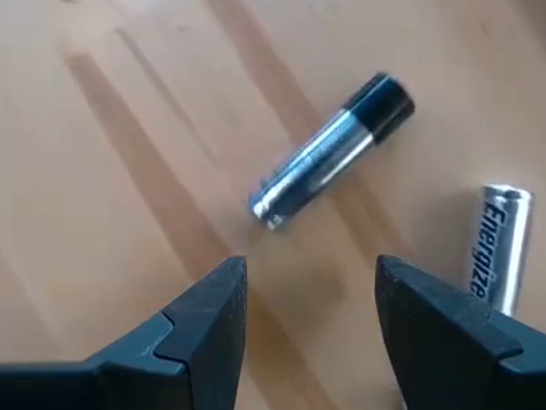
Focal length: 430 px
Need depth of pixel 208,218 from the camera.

120 mm

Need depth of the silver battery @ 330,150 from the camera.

106 mm

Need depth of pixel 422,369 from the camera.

80 mm

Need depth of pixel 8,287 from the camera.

123 mm

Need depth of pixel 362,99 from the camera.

107 mm

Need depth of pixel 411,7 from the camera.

117 mm

